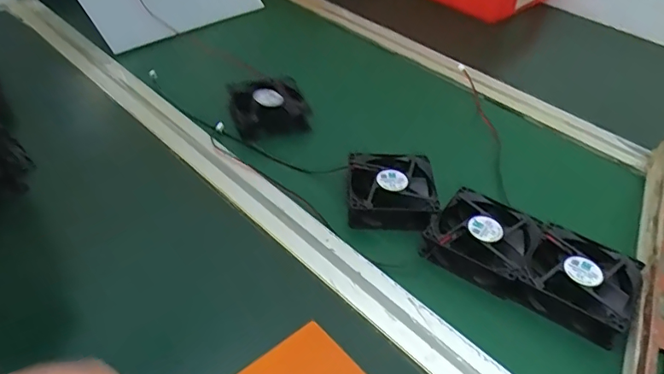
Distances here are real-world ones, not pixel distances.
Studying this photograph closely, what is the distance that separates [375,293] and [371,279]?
12 millimetres

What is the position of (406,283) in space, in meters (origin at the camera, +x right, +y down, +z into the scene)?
(0.063, 0.081, 0.428)

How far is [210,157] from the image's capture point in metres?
0.524

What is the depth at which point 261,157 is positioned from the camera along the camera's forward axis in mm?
550

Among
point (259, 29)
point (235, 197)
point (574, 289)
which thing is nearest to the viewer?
point (574, 289)

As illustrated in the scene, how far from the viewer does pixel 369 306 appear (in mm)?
389

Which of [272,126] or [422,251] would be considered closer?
[422,251]

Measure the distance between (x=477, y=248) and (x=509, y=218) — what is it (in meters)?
0.050

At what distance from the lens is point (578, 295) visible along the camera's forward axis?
395 mm

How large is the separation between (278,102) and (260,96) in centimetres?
2.1

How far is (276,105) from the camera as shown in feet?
1.834

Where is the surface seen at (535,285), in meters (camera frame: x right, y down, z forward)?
(0.154, 0.075, 0.386)

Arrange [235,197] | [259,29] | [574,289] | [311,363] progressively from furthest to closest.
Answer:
[259,29], [235,197], [574,289], [311,363]

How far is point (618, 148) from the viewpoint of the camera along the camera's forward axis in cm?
55.6

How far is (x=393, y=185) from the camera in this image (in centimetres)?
46.1

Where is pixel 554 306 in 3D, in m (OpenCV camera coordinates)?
(0.173, 0.093, 0.396)

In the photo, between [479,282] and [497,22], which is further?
[497,22]

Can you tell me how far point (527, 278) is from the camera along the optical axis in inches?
15.33

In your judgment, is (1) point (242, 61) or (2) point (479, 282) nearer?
(2) point (479, 282)

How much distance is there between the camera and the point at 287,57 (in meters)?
0.872

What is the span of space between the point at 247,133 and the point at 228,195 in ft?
0.241

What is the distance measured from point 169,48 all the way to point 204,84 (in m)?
0.113

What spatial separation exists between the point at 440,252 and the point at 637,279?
0.497 ft
